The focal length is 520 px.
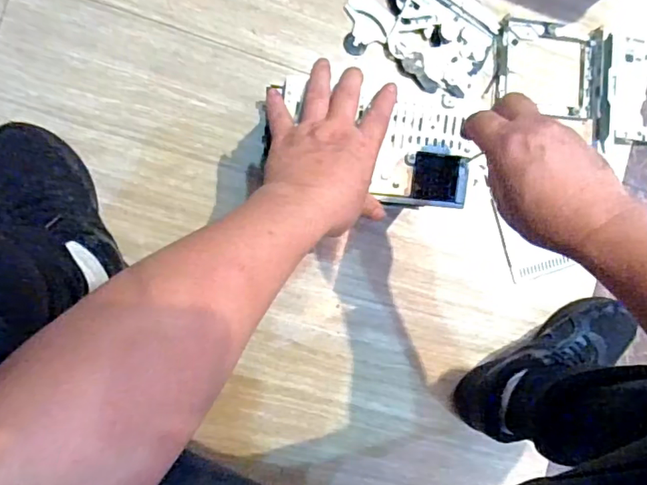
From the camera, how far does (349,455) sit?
0.664 meters

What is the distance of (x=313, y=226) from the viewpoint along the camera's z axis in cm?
36.2

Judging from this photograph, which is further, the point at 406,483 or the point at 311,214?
the point at 406,483

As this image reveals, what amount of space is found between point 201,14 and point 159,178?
210 mm

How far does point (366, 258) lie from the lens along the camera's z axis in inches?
26.54

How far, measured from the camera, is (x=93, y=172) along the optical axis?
64.9 cm

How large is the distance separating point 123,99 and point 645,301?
1.979 ft

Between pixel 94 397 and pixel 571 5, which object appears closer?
pixel 94 397

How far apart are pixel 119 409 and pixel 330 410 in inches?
18.77

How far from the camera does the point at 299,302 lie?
67.0cm

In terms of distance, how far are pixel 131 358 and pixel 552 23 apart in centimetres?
70.0

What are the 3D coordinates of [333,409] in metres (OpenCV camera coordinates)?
(0.015, 0.212, 0.668)

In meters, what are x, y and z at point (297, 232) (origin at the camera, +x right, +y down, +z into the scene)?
(-0.016, -0.006, 0.348)

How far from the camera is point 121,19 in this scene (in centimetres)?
66.0

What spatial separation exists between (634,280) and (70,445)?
0.933 feet

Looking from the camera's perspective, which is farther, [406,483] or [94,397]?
[406,483]

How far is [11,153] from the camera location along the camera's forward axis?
0.579 m

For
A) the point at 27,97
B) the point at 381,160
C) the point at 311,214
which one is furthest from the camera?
the point at 27,97

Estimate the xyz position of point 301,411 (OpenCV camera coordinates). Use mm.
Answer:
(-25, 213, 664)

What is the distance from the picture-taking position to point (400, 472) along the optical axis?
2.190ft

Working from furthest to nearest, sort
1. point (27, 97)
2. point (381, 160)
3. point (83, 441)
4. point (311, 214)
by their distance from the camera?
point (27, 97) → point (381, 160) → point (311, 214) → point (83, 441)

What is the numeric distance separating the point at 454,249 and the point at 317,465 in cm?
32.6

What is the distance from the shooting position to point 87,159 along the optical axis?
0.648 m
